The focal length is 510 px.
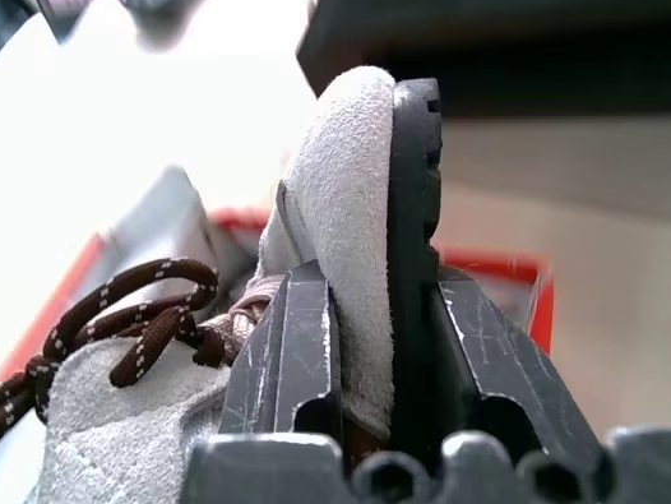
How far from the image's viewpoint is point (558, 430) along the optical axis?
0.058m

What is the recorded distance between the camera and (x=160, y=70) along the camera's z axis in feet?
1.525

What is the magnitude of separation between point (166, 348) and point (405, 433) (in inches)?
2.16

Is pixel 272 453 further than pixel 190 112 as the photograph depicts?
No

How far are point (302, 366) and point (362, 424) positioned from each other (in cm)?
1.7

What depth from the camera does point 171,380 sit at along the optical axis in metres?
0.099

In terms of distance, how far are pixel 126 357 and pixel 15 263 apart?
1.220ft

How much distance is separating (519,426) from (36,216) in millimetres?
463

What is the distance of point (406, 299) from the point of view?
0.259ft

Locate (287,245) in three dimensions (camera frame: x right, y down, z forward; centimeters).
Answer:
(-1.0, -0.1, 10.8)

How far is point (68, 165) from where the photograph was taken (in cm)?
44.7

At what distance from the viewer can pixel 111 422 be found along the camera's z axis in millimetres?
92

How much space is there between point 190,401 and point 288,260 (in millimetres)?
35

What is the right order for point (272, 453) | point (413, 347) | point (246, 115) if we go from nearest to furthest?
point (272, 453) → point (413, 347) → point (246, 115)

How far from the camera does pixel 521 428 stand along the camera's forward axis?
6.0cm

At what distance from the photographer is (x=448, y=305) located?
2.96 inches

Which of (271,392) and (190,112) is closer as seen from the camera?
(271,392)

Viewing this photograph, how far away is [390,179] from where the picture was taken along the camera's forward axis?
0.083 metres

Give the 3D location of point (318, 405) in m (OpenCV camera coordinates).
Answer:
(-0.002, 0.019, 0.061)

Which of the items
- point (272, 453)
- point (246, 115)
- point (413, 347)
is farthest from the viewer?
point (246, 115)

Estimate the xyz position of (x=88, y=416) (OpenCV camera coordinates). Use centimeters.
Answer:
(-4.6, 3.1, 9.3)
